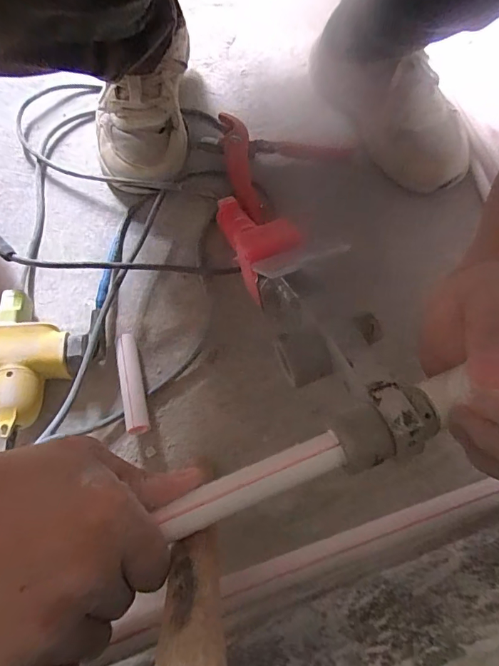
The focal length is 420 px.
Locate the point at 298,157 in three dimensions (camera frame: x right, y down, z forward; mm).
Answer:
(63, -225, 542)

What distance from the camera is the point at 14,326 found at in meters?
0.39

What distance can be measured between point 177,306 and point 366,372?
10.12 inches

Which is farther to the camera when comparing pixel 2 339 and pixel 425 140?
pixel 425 140

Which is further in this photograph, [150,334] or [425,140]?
[425,140]

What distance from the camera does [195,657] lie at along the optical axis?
0.14 meters

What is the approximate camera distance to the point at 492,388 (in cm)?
17.3

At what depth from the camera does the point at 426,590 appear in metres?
0.20

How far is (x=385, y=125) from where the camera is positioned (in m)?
0.52

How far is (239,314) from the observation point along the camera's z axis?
1.465 feet

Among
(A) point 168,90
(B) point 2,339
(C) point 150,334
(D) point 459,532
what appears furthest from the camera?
(A) point 168,90

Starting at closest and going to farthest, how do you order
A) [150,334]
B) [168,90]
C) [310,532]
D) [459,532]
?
[459,532] → [310,532] → [150,334] → [168,90]

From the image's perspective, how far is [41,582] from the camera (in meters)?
0.17

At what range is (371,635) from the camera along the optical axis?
16.9 cm

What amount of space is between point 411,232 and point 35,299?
0.43m

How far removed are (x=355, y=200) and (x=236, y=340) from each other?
0.780ft

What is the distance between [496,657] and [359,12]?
0.56 meters

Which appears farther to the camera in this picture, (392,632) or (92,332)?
(92,332)

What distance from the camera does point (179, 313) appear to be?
448 mm

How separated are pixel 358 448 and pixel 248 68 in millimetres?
622

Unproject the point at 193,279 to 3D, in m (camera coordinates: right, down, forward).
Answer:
(-0.062, -0.059, 0.465)

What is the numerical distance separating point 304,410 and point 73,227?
1.119 ft

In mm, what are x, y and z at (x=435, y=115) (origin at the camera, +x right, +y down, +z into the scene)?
(226, -264, 512)
